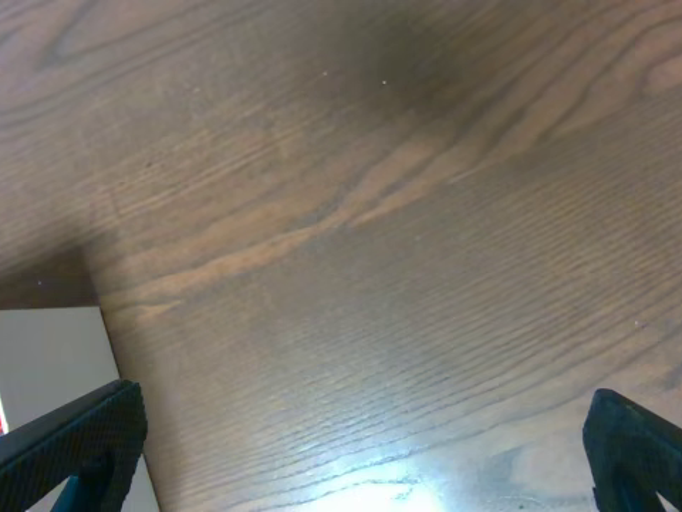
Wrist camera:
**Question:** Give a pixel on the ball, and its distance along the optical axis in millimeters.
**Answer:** no ball in view

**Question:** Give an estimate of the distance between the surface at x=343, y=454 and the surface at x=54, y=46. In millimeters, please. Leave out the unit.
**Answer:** 412

